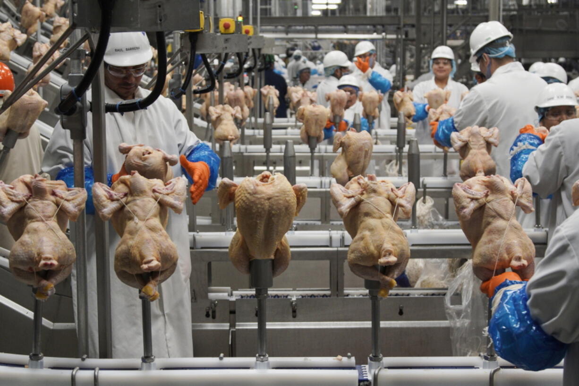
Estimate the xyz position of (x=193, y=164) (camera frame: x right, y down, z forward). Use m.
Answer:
(-0.34, -0.10, 2.63)

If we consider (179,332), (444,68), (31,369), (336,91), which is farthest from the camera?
(444,68)

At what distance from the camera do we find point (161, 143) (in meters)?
2.86

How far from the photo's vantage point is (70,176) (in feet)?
8.13

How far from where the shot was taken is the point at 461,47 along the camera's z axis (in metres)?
12.9

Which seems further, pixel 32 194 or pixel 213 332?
pixel 213 332

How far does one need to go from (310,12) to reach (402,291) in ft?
51.1

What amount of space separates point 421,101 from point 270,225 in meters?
5.10

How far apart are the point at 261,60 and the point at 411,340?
664cm

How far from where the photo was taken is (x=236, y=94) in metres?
6.43

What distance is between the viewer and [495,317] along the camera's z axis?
5.11 ft

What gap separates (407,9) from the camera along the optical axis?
56.9ft

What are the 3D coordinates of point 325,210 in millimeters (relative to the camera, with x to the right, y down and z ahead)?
(221, 111, 4520)

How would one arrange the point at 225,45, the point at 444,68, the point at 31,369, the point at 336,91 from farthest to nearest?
the point at 444,68
the point at 336,91
the point at 225,45
the point at 31,369

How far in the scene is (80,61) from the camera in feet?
6.62

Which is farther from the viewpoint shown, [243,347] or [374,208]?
[243,347]

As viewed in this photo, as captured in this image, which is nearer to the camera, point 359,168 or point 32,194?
point 32,194

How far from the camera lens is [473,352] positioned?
3.02m

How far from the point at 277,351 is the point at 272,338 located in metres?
0.07

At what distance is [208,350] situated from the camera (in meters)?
3.14

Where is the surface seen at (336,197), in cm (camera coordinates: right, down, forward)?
(13, 1, 203)

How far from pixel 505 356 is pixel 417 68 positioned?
10.7 m

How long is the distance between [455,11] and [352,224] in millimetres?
15821
